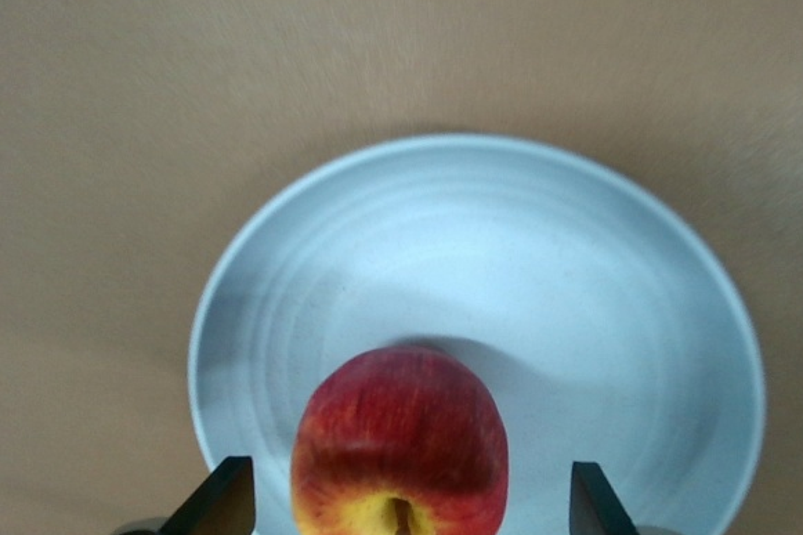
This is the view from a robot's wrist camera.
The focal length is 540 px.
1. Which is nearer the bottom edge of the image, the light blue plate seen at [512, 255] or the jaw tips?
the jaw tips
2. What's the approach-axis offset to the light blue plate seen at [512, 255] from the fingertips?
approx. 2.6 centimetres
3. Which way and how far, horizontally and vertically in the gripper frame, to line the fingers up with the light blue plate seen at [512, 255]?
3.3 centimetres to the right and 7.2 centimetres up
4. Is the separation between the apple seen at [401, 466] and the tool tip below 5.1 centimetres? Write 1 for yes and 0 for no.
1
